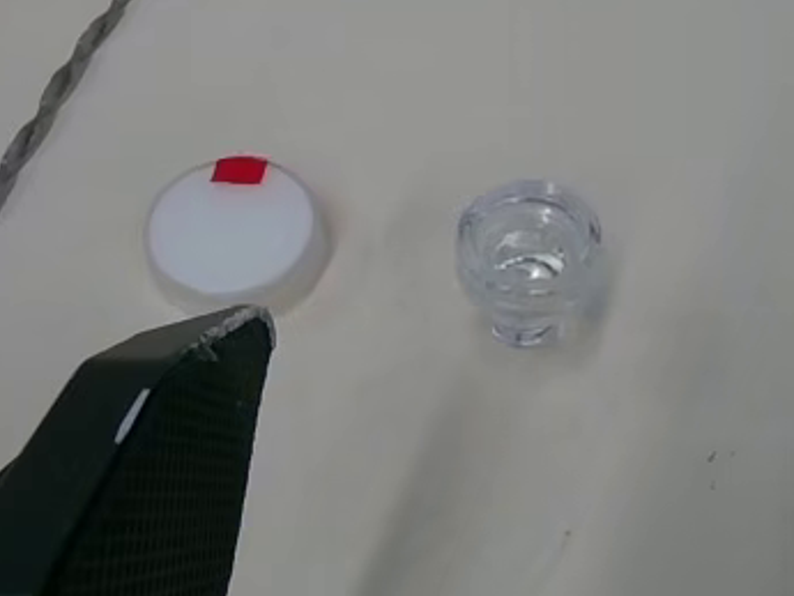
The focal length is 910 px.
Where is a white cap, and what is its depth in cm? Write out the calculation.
Location: (233, 228)
Opposite edges: (143, 235), (327, 230)
Apparent size = sqrt((327 - 143)**2 + (235 - 230)**2) = 184 px
Actual size ~ 3.8 cm
Depth = focal length * actual size / apparent size = 910 * 3.8 / 184 = 18.8 cm
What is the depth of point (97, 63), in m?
0.23
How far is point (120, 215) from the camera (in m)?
0.20
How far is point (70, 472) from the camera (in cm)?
6.3
